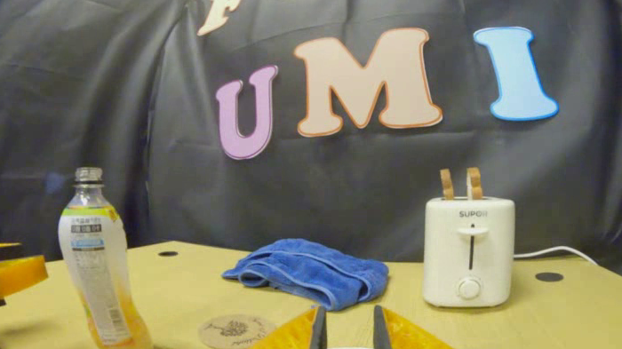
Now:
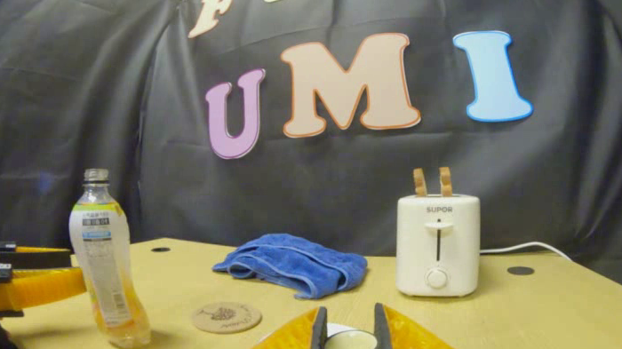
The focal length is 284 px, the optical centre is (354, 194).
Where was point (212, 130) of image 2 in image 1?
[223, 130]
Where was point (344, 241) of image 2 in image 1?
[361, 245]
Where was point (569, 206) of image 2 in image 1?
[596, 209]
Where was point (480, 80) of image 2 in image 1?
[503, 77]
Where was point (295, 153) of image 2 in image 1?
[310, 153]
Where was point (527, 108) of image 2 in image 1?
[553, 107]
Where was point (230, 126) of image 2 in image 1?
[241, 125]
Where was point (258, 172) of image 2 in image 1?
[270, 173]
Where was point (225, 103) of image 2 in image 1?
[236, 101]
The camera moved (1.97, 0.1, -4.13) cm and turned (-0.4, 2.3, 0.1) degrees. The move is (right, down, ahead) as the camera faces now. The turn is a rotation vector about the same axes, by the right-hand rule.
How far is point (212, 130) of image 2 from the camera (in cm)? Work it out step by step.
In image 1: (223, 130)
Lens distortion: too large to triangulate
Depth by eye: about 93.9 cm
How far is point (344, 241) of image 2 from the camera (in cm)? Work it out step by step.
In image 1: (361, 245)
Lens distortion: too large to triangulate
Depth by eye: about 81.9 cm
